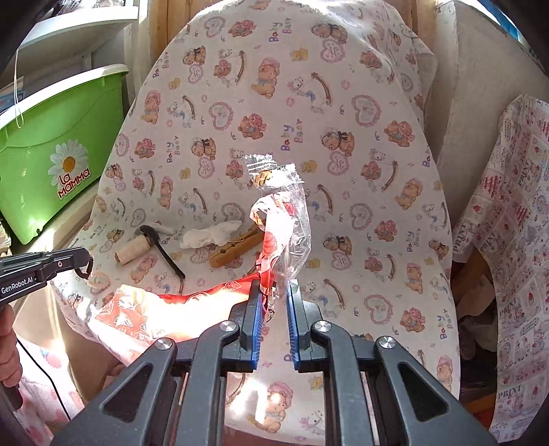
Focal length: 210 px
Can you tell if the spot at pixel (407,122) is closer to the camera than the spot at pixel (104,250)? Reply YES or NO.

YES

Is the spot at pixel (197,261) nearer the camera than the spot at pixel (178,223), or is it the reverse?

spot at pixel (197,261)

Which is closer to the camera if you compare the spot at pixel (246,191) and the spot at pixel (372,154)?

spot at pixel (372,154)

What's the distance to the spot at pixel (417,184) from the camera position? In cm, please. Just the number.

20.8

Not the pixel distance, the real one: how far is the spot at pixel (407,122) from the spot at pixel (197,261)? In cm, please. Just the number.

28.7

